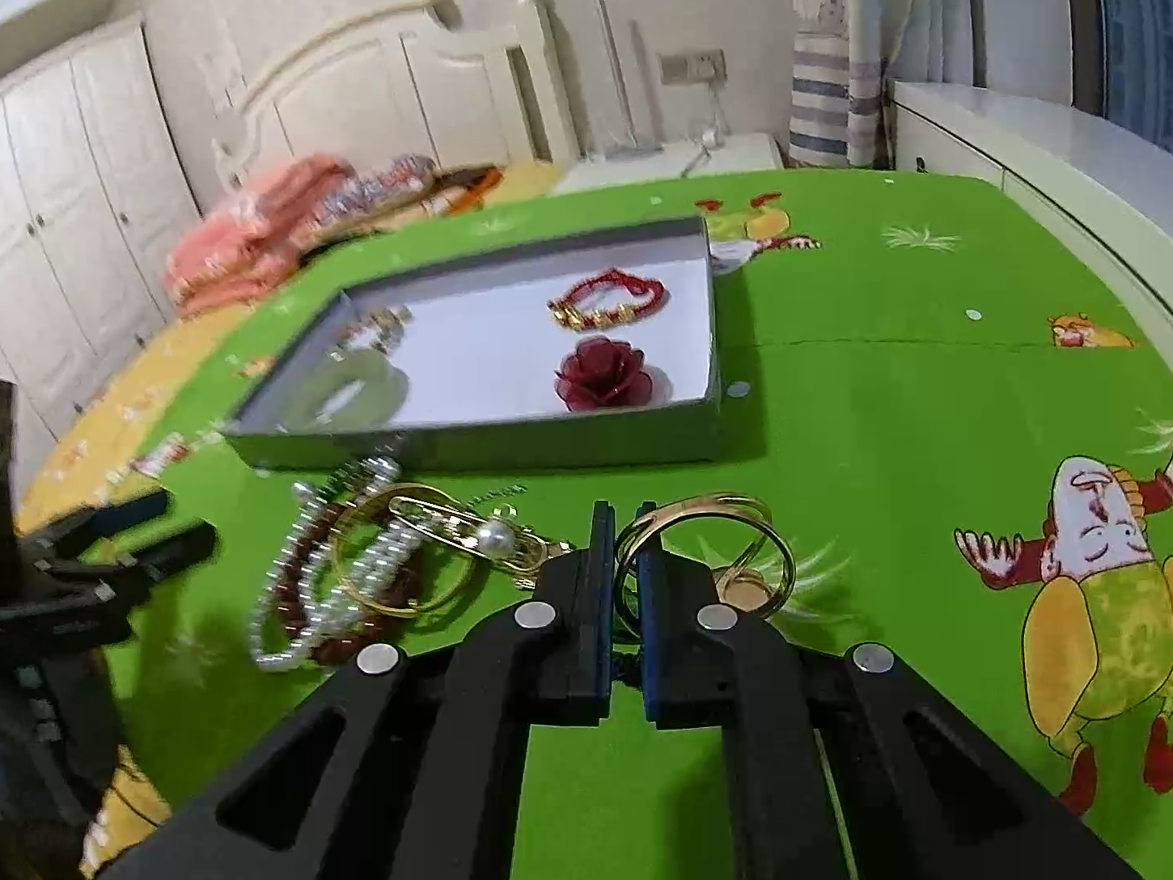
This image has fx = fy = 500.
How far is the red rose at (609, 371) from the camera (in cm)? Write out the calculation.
Actual size ≈ 3.8 cm
Opposite edges: (557, 376), (643, 368)
Size in pixels = √((643 - 557)² + (376 - 368)²) = 86 px
Depth = focal length · actual size / size in pixels = 500 · 3.8 / 86 = 22.1 cm
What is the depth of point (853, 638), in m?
0.126
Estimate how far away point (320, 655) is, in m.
0.146
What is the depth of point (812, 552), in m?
0.153
